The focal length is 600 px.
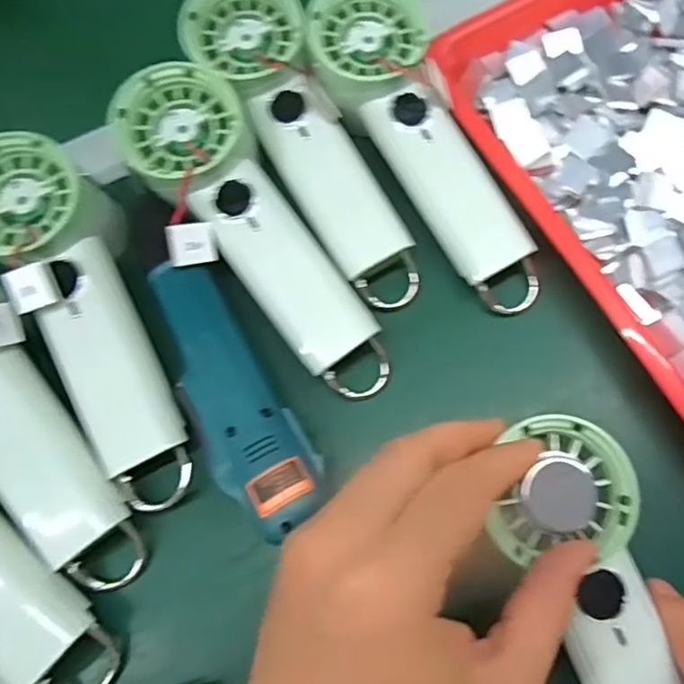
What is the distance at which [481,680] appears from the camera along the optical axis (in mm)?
183

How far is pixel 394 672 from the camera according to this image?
0.556 feet

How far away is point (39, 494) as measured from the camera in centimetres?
30.4

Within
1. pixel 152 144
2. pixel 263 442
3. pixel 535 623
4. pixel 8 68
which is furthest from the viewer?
pixel 8 68

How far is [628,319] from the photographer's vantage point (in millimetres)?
281

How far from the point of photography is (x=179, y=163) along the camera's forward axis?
12.56 inches

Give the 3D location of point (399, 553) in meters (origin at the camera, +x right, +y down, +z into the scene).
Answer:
(0.019, 0.062, 0.178)

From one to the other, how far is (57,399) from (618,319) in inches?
11.06

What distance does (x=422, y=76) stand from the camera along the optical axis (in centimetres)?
30.7

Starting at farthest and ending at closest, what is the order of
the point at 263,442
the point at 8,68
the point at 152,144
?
1. the point at 8,68
2. the point at 152,144
3. the point at 263,442

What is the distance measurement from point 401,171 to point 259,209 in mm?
78

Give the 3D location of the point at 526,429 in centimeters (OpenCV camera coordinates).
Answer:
(7.9, 3.6, 24.2)

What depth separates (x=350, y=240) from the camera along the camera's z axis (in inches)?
12.68

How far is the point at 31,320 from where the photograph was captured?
32.5 centimetres

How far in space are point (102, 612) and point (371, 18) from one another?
12.91 inches

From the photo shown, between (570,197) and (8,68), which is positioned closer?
(570,197)

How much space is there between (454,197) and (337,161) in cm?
6.8

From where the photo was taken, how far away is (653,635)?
0.752 feet

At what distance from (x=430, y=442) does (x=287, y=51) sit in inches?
8.91

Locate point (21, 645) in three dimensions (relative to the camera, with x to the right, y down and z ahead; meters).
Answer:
(-0.132, 0.128, 0.283)

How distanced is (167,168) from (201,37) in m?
0.077

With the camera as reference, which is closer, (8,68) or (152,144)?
(152,144)
